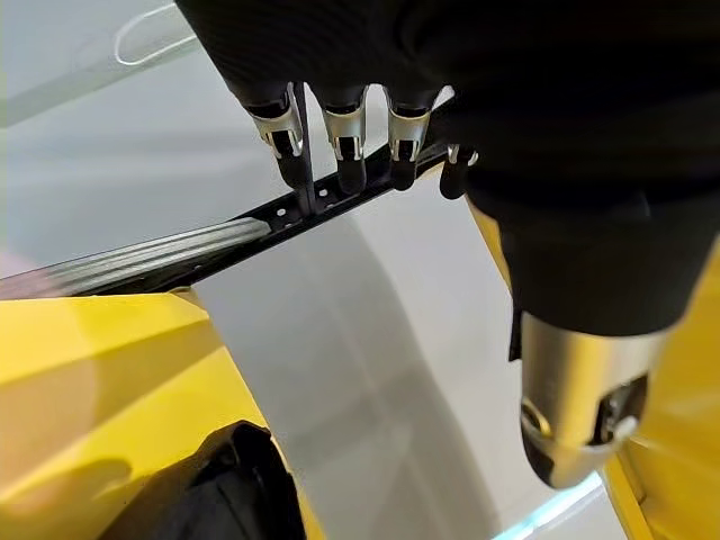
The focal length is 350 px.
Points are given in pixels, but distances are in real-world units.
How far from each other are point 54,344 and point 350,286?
511 millimetres

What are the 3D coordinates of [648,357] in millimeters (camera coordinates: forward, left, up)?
(63, -50, -12)

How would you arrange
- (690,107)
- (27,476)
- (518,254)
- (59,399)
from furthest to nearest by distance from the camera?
(59,399) > (27,476) > (518,254) > (690,107)

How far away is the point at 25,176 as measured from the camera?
64.8 centimetres

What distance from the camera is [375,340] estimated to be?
691 mm

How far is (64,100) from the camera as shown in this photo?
0.668m

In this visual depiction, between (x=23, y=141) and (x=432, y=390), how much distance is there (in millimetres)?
914

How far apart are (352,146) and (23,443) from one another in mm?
204

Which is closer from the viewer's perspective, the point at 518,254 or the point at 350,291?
the point at 518,254

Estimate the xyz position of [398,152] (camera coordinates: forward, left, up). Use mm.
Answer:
(178, -16, 70)

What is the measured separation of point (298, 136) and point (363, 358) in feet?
1.883

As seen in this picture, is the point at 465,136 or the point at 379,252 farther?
the point at 379,252

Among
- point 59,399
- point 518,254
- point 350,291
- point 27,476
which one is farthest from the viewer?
point 350,291

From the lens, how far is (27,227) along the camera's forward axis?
0.643m

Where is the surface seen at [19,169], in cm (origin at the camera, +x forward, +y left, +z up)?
(64.7, 64.5, 22.4)

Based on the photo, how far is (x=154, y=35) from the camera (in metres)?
0.697

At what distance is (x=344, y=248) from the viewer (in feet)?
2.240

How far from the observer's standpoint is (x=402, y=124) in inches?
6.07

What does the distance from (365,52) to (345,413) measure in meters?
0.676

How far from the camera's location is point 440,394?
2.337ft

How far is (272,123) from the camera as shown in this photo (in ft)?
0.438

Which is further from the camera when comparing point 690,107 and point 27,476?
point 27,476

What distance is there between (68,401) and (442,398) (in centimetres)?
63.2
